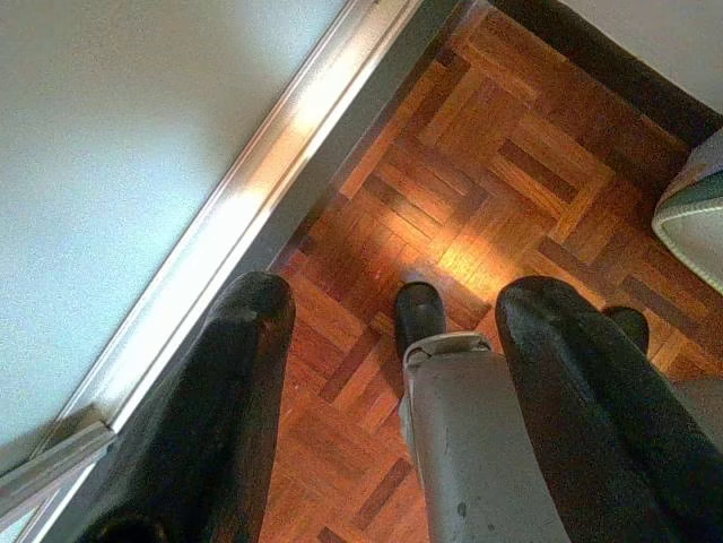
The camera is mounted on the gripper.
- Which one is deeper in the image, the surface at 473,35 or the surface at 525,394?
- Farther: the surface at 473,35
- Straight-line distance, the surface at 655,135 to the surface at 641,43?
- Roughly 166 mm.
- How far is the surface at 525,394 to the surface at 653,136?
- I'd say 698 mm.
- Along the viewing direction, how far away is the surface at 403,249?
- Roughly 661 mm.
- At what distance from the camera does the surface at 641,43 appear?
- Maybe 527 mm.
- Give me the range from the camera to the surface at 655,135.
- Depth: 645 mm.
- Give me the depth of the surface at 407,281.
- I'd estimate 667 mm.
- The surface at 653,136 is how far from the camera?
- Somewhere near 645 mm.
